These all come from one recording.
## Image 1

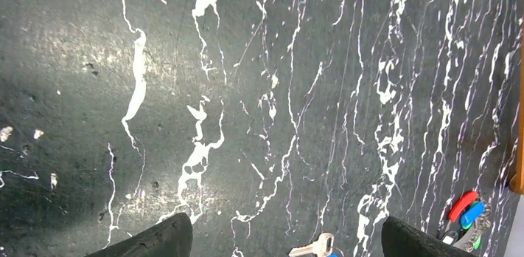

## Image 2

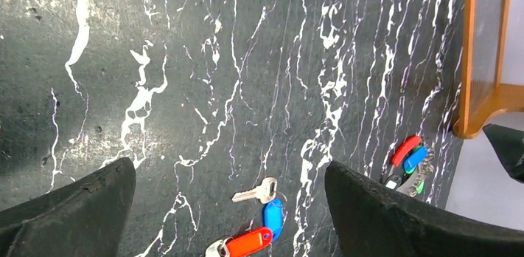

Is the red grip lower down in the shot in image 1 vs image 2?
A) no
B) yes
B
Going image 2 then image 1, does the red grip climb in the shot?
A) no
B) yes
A
